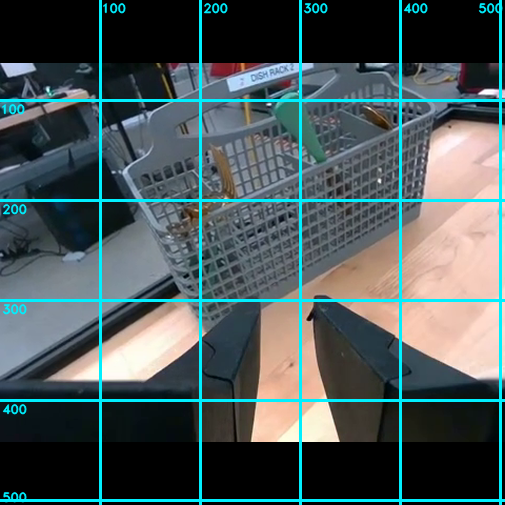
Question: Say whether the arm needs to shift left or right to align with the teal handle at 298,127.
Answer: right

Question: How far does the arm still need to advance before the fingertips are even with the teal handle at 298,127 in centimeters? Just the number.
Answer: 23.1

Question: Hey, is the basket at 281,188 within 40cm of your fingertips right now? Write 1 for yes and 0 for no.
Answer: 1

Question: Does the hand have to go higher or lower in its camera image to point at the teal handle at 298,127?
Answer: up

